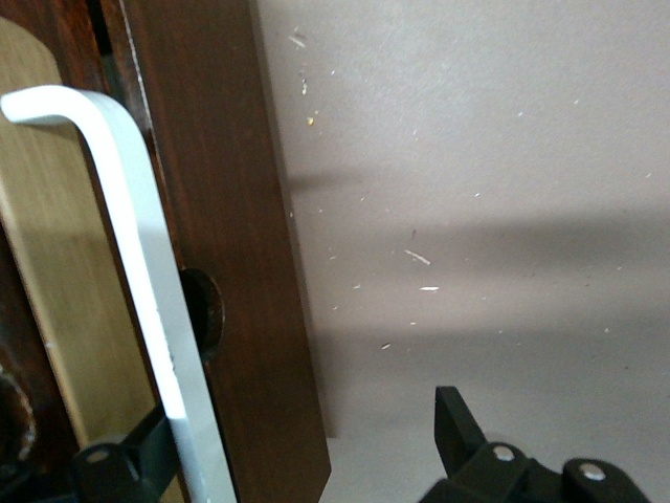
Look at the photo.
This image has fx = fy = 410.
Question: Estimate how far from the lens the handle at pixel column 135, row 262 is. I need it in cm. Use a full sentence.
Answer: From where the picture was taken, the handle at pixel column 135, row 262 is about 11.6 cm away.

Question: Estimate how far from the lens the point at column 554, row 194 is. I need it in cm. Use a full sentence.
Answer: From where the picture was taken, the point at column 554, row 194 is about 21.5 cm away.

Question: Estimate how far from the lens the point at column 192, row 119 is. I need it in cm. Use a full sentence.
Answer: From where the picture was taken, the point at column 192, row 119 is about 17.5 cm away.

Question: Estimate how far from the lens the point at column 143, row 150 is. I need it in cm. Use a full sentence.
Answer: From where the picture was taken, the point at column 143, row 150 is about 12.0 cm away.

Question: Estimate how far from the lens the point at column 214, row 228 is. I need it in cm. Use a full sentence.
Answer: From where the picture was taken, the point at column 214, row 228 is about 18.4 cm away.

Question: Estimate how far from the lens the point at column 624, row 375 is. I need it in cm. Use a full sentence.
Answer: From where the picture was taken, the point at column 624, row 375 is about 22.9 cm away.

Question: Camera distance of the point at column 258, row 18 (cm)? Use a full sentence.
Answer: Seen from the camera, the point at column 258, row 18 lies at a depth of 23.7 cm.

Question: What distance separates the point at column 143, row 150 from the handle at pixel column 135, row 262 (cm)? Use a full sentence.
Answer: The distance separating the point at column 143, row 150 and the handle at pixel column 135, row 262 is roughly 3.3 cm.

